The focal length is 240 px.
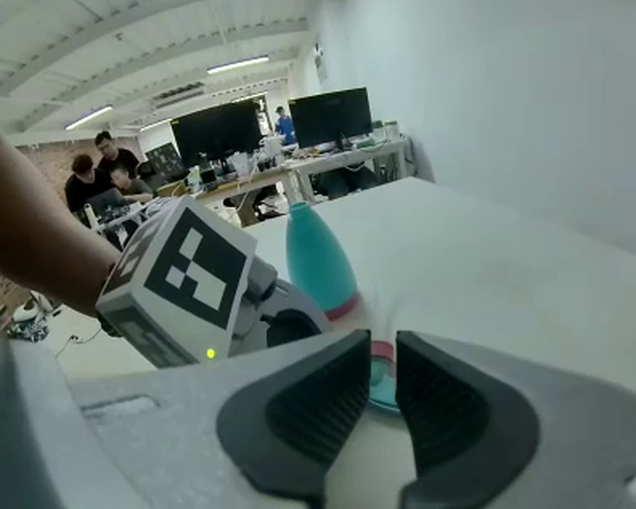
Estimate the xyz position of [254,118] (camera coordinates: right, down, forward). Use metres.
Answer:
(-0.469, -0.895, 1.519)

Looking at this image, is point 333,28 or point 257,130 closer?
point 257,130

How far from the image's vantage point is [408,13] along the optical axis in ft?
3.318

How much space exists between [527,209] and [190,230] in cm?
134.2

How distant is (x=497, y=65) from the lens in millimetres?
687

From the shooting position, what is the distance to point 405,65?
1288mm

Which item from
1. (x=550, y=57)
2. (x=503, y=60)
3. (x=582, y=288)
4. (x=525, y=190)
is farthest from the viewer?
(x=525, y=190)

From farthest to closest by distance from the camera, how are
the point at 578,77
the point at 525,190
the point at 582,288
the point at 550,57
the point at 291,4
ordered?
the point at 291,4 → the point at 525,190 → the point at 550,57 → the point at 578,77 → the point at 582,288

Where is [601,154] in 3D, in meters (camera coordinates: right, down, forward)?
(0.995, -0.320, 0.447)

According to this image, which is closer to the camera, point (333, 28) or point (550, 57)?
point (550, 57)

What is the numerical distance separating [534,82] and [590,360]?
1097mm

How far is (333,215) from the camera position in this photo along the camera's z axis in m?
0.579

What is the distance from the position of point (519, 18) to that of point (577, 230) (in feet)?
3.167

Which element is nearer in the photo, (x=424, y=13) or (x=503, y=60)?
(x=503, y=60)

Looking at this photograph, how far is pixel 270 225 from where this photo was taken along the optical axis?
62.9 cm

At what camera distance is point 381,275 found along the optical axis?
1.133 ft

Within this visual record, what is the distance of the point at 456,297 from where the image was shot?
0.262 metres

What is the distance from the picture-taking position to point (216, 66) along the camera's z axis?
10.971 ft

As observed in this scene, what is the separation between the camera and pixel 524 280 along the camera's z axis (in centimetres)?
23.7

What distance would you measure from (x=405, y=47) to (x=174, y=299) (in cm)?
188.0

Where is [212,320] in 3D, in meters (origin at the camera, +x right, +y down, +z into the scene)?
(-0.058, 0.037, 0.137)

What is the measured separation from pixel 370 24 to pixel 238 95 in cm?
365.6

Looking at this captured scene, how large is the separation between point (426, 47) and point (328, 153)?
951 mm
